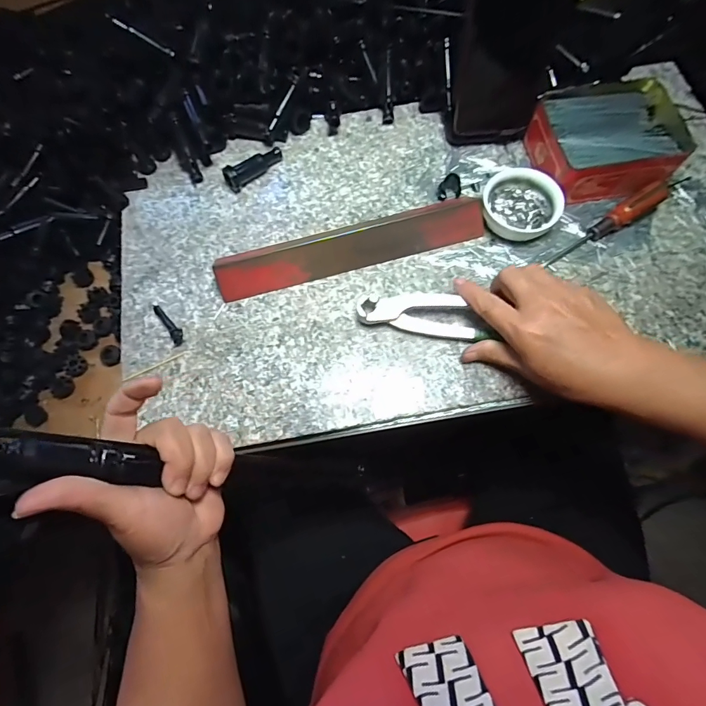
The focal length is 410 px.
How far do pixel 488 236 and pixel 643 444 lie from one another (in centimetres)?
24.9

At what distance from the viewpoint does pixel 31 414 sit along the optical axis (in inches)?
14.69

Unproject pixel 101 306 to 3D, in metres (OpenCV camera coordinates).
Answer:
(-0.255, -0.047, 0.406)

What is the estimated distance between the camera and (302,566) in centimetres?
47.5

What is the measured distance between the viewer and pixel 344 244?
39.6 centimetres

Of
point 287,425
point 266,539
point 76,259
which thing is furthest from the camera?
point 266,539

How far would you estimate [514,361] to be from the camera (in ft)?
1.118

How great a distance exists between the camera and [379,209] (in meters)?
0.428

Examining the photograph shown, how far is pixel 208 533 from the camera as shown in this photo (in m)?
0.273

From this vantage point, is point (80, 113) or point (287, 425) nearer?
point (287, 425)

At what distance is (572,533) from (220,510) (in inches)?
17.01

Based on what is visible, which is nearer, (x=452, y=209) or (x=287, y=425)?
(x=287, y=425)

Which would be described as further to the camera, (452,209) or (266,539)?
(266,539)

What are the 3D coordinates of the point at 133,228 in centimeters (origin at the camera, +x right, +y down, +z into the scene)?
(-23.0, -13.1, 42.1)

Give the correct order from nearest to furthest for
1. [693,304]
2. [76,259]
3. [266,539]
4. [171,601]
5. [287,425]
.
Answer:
[171,601], [287,425], [693,304], [76,259], [266,539]

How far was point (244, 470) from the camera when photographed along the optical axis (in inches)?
19.16

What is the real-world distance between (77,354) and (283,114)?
327 millimetres

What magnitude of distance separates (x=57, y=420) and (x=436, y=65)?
1.733 ft

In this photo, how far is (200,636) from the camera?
0.876 ft

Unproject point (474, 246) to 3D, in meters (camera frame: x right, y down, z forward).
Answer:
(0.119, -0.106, 0.412)

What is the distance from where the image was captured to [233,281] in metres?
0.380

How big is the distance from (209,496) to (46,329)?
267 millimetres

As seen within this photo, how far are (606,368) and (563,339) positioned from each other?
0.034m
